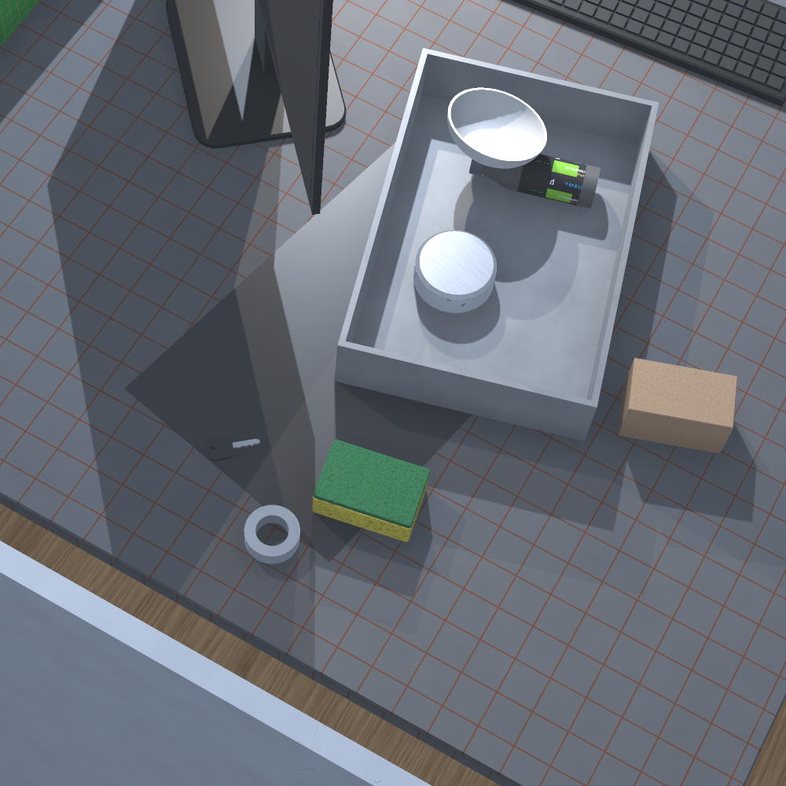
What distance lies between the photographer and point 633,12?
80.16 inches

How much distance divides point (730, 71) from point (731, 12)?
0.083 m

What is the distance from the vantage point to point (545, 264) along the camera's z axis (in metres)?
1.882

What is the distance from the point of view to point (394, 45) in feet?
6.585

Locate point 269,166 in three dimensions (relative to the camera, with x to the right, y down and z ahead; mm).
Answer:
(-133, -245, 1920)

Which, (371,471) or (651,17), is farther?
(651,17)

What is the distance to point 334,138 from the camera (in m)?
1.942

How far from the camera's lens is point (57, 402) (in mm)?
1771

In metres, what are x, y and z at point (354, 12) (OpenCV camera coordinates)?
(-0.044, -0.433, 2.025)

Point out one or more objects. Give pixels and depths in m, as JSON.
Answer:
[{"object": "sponge", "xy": [370, 490], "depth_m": 1.704}, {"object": "can", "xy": [454, 271], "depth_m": 1.829}]

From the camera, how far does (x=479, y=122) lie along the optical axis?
6.242ft

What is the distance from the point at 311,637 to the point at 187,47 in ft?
2.296

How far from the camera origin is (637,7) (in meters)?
2.039

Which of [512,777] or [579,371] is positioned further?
[579,371]

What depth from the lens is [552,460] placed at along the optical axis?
1779 millimetres

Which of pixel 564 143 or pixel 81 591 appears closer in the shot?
pixel 81 591

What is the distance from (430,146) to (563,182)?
158mm

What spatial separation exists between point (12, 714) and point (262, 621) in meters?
0.245
